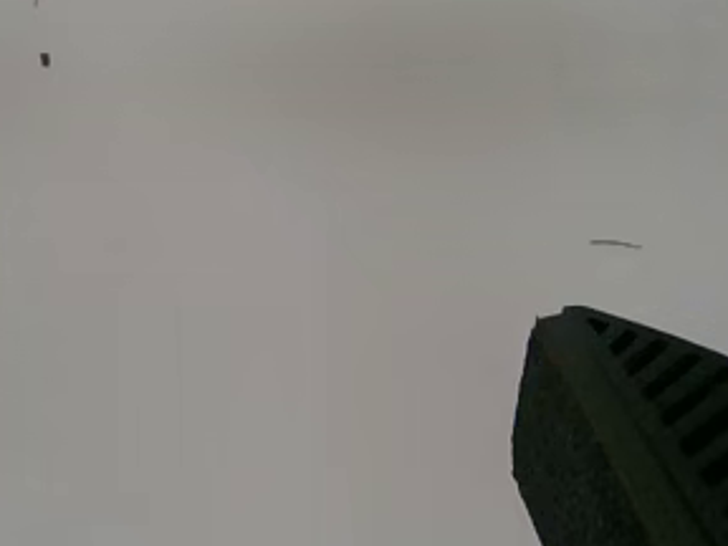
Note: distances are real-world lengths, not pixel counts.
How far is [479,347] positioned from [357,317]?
5.2 centimetres

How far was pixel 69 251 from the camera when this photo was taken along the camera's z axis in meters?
0.384

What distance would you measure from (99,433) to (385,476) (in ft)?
0.371

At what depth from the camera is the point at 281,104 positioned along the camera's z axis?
0.422 m

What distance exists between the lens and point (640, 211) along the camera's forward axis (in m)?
0.452

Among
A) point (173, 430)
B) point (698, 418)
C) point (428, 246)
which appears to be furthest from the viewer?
point (428, 246)

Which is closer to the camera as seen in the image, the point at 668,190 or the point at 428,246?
the point at 428,246

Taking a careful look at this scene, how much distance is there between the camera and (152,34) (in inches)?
16.33

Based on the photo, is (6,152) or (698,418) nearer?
(698,418)

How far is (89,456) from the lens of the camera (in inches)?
14.49

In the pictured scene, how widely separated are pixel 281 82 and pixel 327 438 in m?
0.152

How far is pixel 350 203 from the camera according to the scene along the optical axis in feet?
1.374

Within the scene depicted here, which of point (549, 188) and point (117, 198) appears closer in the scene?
point (117, 198)

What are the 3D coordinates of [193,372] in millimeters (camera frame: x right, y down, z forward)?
(-68, 39, 386)

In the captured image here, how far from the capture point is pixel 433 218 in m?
0.427

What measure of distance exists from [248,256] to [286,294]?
2.2 centimetres

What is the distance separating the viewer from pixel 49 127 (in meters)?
0.394

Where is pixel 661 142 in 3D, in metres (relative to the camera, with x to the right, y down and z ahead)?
(0.132, -0.059, 0.462)

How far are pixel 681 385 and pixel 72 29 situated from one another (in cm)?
36.1

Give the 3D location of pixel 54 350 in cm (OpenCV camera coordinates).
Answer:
(-12.1, 3.0, 37.4)

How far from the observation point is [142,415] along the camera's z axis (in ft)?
1.237

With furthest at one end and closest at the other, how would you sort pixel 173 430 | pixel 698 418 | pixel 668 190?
pixel 668 190 > pixel 173 430 > pixel 698 418
